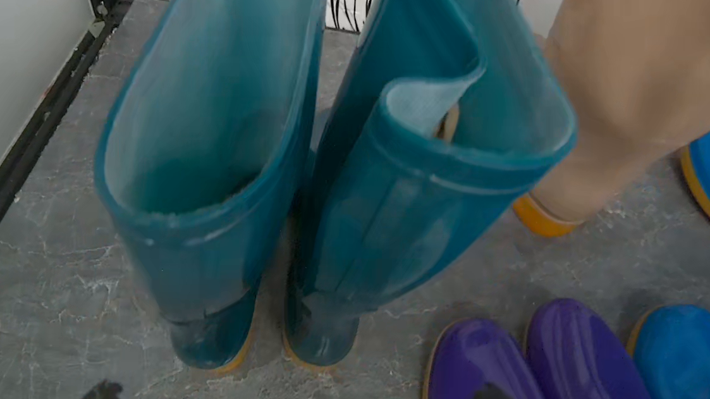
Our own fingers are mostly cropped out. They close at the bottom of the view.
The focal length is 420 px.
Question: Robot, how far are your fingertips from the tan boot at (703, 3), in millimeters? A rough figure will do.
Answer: About 337 mm

